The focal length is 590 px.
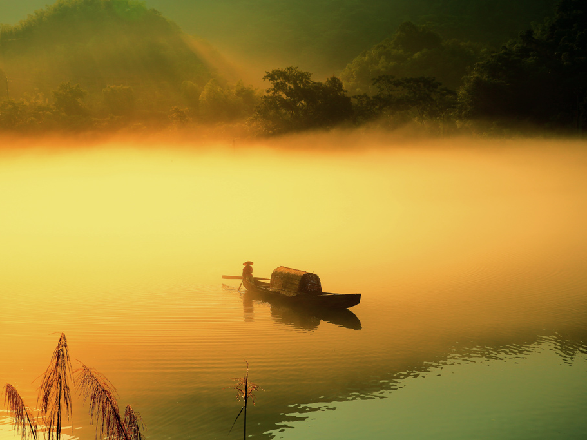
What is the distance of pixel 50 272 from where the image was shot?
109ft

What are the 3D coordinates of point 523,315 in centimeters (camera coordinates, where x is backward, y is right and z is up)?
(-2456, 958, -400)

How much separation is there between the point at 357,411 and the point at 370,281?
15.1m

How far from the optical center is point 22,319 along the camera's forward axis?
23.6m

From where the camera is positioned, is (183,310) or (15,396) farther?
(183,310)

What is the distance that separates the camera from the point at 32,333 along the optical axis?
21844 millimetres

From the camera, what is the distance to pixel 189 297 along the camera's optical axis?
89.1ft

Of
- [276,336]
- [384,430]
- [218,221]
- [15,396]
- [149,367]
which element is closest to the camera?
[15,396]

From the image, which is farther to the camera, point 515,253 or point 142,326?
point 515,253

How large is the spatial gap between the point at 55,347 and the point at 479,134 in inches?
2304

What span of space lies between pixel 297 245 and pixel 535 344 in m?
23.2

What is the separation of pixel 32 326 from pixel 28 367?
446 cm

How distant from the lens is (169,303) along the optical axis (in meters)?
26.0

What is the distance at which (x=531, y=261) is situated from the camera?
117 feet

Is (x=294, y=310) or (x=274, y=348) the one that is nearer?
(x=274, y=348)

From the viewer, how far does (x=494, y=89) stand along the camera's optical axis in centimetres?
6671

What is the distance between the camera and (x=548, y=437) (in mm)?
14552

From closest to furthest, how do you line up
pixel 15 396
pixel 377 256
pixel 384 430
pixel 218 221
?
pixel 15 396 → pixel 384 430 → pixel 377 256 → pixel 218 221

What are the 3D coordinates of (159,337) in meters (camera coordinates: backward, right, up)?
(-21.38, -4.85, -4.25)

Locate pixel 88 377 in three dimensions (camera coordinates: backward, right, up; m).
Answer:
(-7.83, -2.72, -2.08)

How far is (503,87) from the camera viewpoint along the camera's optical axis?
66.3 m

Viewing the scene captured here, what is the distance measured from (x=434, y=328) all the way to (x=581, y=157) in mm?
53189

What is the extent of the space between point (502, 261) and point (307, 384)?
2221 centimetres
